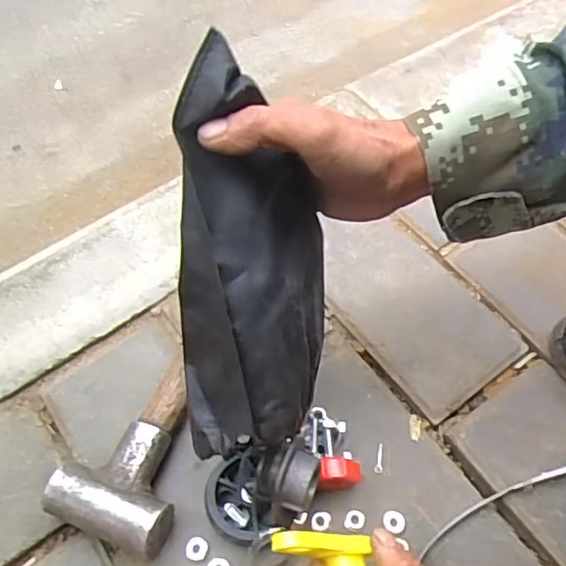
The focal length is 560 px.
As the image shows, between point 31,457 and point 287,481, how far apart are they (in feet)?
0.730

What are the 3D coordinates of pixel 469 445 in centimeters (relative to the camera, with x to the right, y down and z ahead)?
(15.1, 13.1, 45.2)

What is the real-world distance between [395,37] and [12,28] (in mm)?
754

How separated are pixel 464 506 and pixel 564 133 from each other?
278 mm

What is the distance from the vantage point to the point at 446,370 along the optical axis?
0.490 metres

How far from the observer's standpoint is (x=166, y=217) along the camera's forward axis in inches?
23.31

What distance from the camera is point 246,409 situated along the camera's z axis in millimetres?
314

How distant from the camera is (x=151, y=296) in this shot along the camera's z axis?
54.0 centimetres

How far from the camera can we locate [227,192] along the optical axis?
31.0cm

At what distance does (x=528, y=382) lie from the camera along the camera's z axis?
478 millimetres

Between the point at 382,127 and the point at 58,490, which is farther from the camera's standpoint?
the point at 58,490

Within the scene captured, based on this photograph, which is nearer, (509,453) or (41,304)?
(509,453)

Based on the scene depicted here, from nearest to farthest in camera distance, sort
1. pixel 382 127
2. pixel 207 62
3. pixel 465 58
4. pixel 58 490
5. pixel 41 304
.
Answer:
pixel 207 62
pixel 382 127
pixel 58 490
pixel 41 304
pixel 465 58

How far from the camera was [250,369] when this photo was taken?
0.314 m

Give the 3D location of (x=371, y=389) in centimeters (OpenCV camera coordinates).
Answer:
(7.6, 9.2, 48.2)

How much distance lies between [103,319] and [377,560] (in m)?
0.324

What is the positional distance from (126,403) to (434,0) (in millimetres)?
1010

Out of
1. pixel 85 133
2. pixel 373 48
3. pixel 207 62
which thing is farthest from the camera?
pixel 373 48

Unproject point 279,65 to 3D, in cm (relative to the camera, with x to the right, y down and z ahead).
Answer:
(-0.6, -39.1, 100.5)

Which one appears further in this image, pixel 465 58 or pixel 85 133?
pixel 85 133

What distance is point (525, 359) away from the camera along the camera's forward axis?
50.2 centimetres

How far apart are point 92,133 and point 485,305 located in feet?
2.299

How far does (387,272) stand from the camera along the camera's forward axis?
0.550 metres
